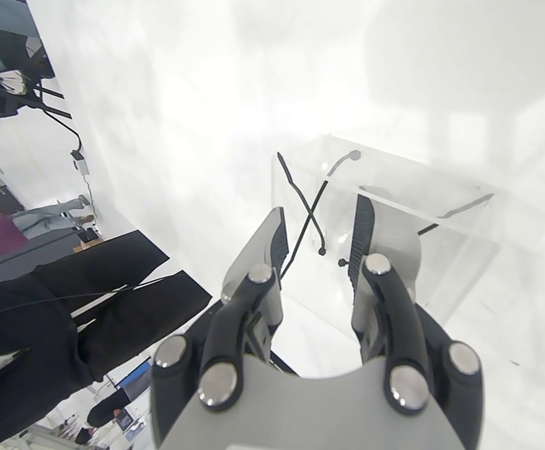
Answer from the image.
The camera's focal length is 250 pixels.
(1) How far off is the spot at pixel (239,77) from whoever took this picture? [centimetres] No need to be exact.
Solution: 15 cm
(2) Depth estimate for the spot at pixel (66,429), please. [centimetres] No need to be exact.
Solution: 407 cm
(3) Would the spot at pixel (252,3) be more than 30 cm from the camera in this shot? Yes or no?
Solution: No
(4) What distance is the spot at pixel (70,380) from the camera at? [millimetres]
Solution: 747 mm
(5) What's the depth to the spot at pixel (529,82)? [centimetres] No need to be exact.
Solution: 7 cm
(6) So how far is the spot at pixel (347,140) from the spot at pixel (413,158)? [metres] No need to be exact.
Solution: 0.03 m
